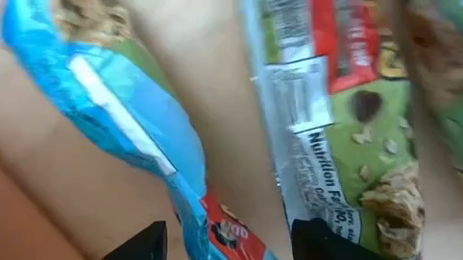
<question>The green-and-red bar @ <340, 143> on the left side of the tool? True or false?</question>
<answer>false</answer>
<question>State the up/down offset of the green-and-red bar @ <340, 143> from the gripper's pointing line in the end effector's frame. [centimetres]</question>
<answer>up 3.4 cm</answer>
<question>how should u move the fingers to reach the blue-wrapped bar @ <148, 153> (side, height, depth)
[centimetres]</question>
<answer>left 2.5 cm, then up 3.1 cm, then back 1.0 cm</answer>
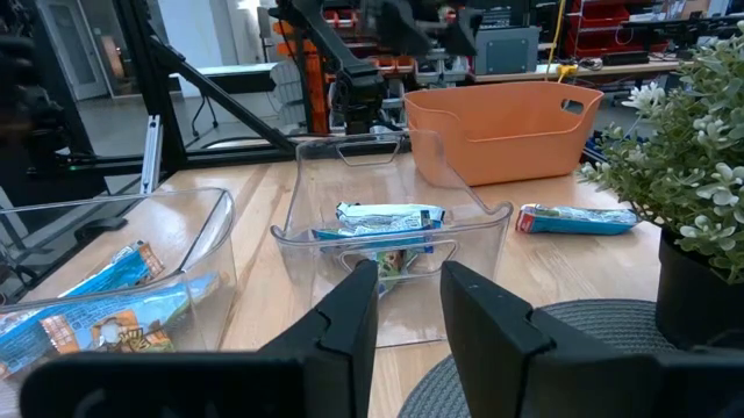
<question>The loose bar on the left side of the tool? True or false?</question>
<answer>false</answer>
